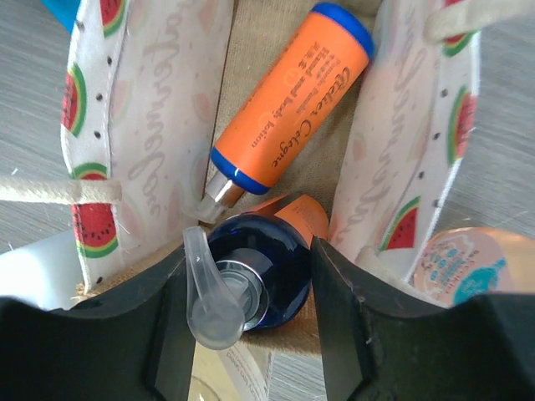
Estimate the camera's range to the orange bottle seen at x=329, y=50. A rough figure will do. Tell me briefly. The orange bottle seen at x=329, y=50 lies at roughly 21 cm from the camera.
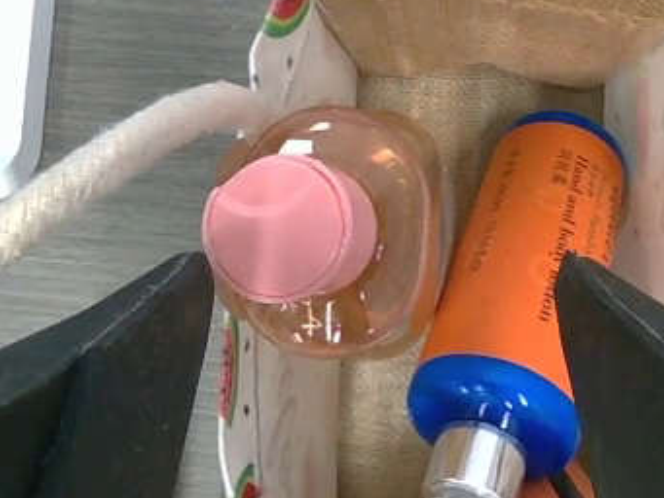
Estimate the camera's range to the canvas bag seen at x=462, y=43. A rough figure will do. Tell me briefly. The canvas bag seen at x=462, y=43 lies at roughly 28 cm from the camera.
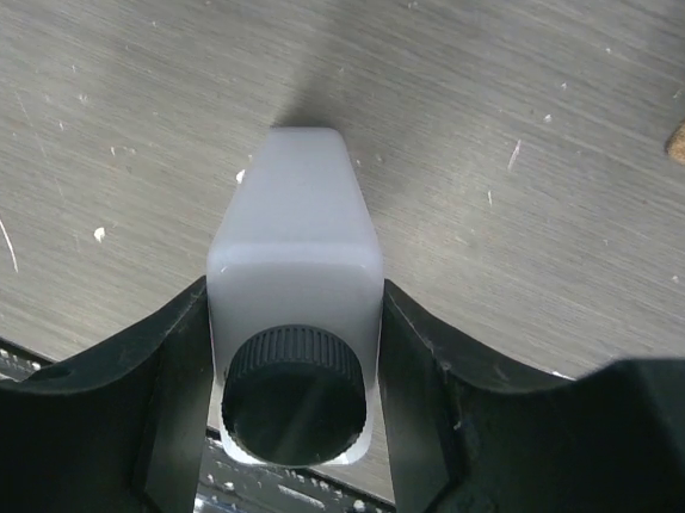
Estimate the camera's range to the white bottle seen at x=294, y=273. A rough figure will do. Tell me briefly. The white bottle seen at x=294, y=273 lies at roughly 12 cm from the camera.
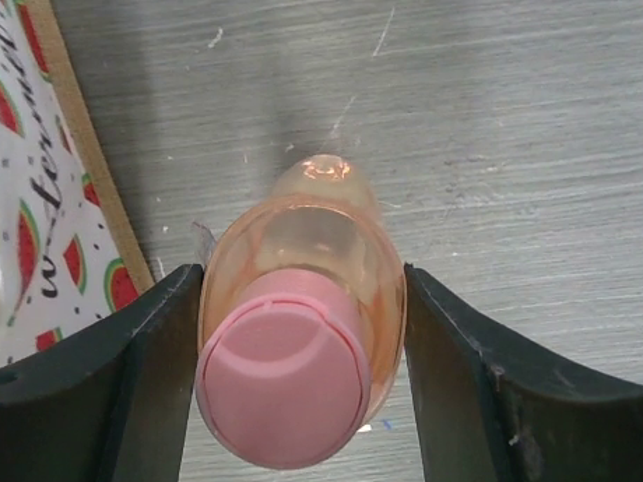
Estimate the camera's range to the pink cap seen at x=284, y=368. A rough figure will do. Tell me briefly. The pink cap seen at x=284, y=368 lies at roughly 10 cm from the camera.
